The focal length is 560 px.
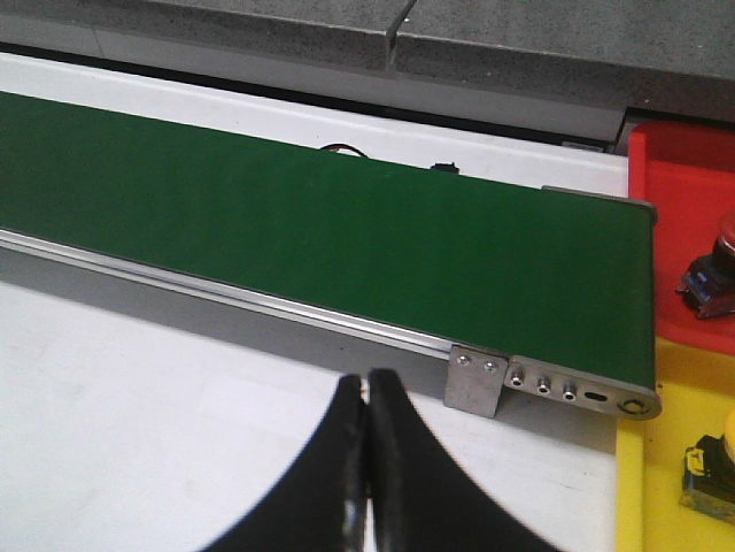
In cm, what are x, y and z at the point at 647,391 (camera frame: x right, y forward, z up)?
(15.0, 30.2, -6.8)

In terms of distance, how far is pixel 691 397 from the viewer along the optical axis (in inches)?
14.69

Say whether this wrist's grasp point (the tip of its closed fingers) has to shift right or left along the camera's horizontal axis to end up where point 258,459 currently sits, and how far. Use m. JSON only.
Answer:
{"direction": "left", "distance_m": 0.069}

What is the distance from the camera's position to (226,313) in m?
0.435

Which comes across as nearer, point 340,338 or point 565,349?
point 565,349

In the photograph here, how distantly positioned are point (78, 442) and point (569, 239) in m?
0.346

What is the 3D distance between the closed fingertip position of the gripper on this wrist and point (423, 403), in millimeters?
273

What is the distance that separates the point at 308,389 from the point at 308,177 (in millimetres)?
156

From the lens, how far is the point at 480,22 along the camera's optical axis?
1.747ft

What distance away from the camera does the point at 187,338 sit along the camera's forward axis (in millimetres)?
421

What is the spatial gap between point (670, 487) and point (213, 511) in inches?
10.60

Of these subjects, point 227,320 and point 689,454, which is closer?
point 689,454

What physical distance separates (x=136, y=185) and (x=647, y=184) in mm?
435

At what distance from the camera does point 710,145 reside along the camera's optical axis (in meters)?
0.507

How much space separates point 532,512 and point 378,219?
0.677ft

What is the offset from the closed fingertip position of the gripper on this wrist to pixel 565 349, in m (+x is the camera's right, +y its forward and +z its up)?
(0.111, 0.204, -0.017)

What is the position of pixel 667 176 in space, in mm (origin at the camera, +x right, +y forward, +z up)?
(277, 520, 79)

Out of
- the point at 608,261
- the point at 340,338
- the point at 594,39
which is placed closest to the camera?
the point at 608,261

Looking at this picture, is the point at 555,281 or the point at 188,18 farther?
the point at 188,18

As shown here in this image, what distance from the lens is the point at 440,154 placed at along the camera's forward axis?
55.5cm

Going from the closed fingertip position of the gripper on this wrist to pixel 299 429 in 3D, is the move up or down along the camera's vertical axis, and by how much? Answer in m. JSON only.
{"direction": "down", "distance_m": 0.077}

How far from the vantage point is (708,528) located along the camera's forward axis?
0.319 metres

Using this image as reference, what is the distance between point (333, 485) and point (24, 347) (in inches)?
16.70

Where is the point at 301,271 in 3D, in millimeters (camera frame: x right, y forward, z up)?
(-40, 366, -6)

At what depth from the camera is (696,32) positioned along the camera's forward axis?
509mm

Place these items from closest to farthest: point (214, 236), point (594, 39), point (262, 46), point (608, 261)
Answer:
point (608, 261) < point (214, 236) < point (594, 39) < point (262, 46)

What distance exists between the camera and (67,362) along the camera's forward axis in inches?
16.12
